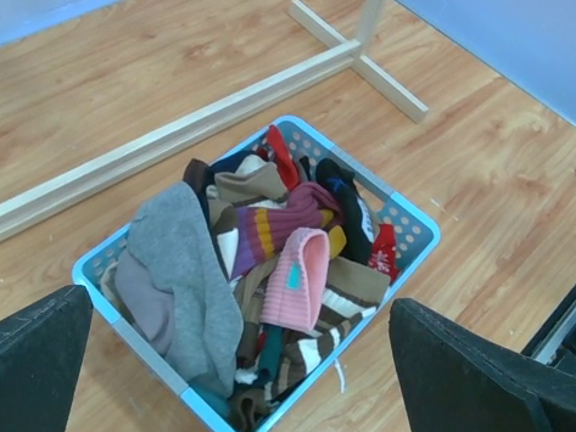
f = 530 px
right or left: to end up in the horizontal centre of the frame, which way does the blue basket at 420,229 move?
Left
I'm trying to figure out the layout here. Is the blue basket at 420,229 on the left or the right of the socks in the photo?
Right
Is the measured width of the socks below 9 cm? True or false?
True
